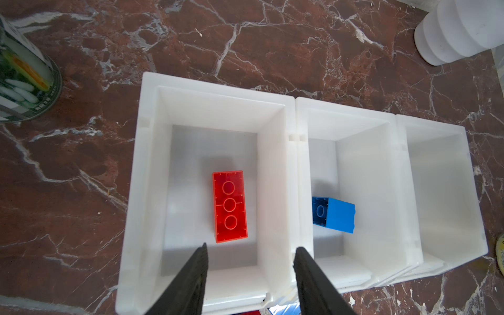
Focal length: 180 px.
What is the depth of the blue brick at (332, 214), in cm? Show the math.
Actual size ~ 3.2 cm
Edges: (329, 228), (336, 199)
Apparent size = sqrt((336 - 329)**2 + (228 - 199)**2) = 30 px
Distance = focal length * actual size / apparent size = 180 * 3.2 / 30 = 19.2 cm
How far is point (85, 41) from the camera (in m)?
0.19
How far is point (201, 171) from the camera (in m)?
0.20
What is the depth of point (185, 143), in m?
0.20
